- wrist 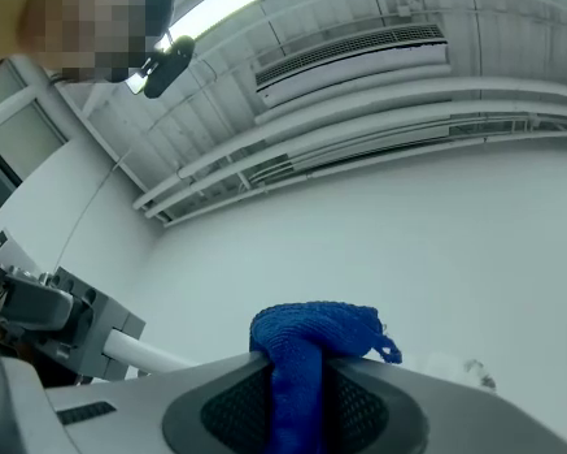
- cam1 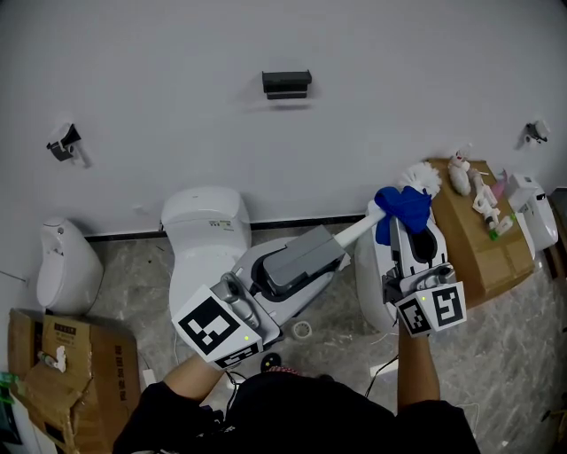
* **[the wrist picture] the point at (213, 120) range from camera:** 1.68 metres
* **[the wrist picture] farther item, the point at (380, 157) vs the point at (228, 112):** The point at (228, 112)
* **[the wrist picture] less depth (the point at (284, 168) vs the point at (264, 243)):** The point at (264, 243)
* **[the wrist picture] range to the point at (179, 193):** 1.86 metres
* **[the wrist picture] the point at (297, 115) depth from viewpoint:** 1.22 metres
